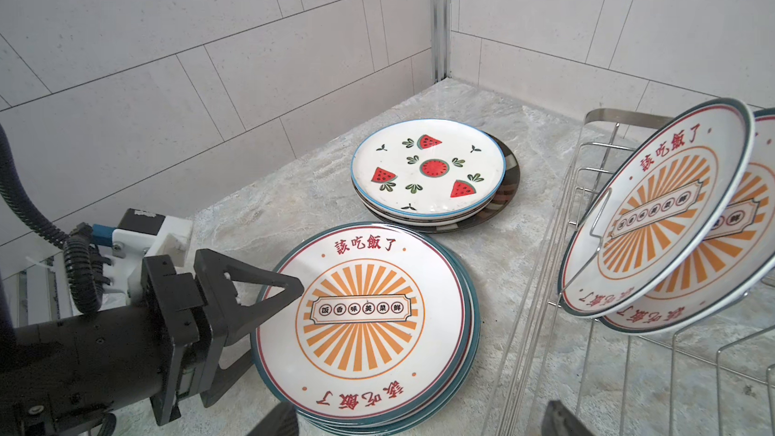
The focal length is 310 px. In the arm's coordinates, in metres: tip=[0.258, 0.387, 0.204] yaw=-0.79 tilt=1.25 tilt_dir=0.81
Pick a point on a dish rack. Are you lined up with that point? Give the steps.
Dish rack: pixel (716, 394)
Going straight down, the gripper lands: below the picture
Error right in the picture: about 0.239 m
Error up in the picture: about 0.065 m
Picture right, in the arm's axes = (cos(yaw), sin(yaw)) = (cos(-0.79), sin(-0.79)) = (0.704, -0.710)
Picture up, in the arm's axes = (-sin(yaw), cos(yaw)) = (0.710, 0.704)
Move = error right * picture right + error up * picture up = 0.239 * (0.704, -0.710) + 0.065 * (0.710, 0.704) = (0.214, -0.124) m
Target = tip + move = (0.258, 0.387) + (0.214, -0.124) = (0.472, 0.263) m
Distance to move = sqrt(0.214^2 + (-0.124)^2) = 0.247 m
Lined up (within 0.02 m)? 0.247 >= 0.02, so no
